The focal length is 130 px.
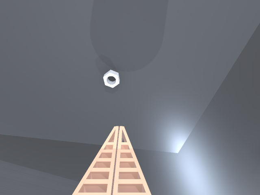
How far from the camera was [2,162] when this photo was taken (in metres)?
0.427

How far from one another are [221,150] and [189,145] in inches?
2.89

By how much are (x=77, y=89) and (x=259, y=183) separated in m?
0.522

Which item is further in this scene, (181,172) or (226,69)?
(181,172)

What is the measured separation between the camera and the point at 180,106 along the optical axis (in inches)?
7.96

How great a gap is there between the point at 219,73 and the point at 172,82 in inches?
2.48

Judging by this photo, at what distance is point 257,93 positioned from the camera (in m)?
0.190

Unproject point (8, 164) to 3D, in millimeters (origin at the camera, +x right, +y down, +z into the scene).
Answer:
(-413, 228, 432)

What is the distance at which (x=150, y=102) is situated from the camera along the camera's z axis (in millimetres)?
198

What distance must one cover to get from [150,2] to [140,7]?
0.011 meters

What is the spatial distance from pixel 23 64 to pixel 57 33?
0.066m

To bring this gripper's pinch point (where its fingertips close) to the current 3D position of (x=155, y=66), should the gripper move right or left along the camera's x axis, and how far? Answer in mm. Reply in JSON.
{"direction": "right", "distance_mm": 44}

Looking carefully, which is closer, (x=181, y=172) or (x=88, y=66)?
(x=88, y=66)

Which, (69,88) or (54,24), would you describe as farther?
(69,88)

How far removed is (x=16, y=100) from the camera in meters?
0.194

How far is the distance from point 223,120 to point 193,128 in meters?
0.051

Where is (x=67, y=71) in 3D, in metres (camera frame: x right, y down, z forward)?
(-0.084, -0.035, 0.169)

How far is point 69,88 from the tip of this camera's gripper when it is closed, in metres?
0.105

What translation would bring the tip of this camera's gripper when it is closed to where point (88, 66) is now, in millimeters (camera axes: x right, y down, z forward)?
(-44, -73, 40)

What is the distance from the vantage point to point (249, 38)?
0.149m

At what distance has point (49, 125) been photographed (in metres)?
0.223

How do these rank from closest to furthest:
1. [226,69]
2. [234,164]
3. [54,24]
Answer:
[54,24]
[226,69]
[234,164]

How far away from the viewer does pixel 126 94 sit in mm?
190

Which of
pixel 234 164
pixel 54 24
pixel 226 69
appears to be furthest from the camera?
pixel 234 164

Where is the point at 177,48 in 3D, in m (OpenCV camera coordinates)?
(0.058, -0.059, 0.155)

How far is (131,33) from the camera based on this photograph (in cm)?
14.5

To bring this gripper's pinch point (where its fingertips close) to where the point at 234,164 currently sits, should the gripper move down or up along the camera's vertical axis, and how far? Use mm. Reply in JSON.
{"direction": "down", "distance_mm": 122}
